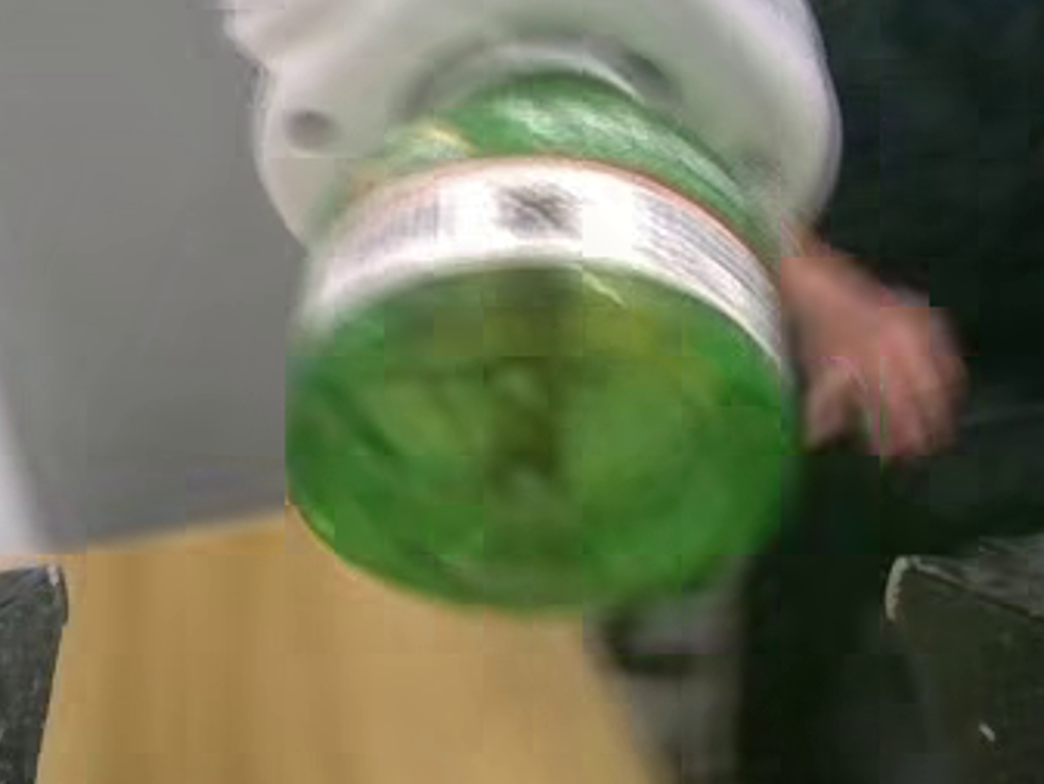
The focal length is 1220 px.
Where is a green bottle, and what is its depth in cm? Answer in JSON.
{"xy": [540, 373], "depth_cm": 10.2}
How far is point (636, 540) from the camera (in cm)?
11.4
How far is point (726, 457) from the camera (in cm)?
10.7
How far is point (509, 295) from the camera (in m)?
0.098
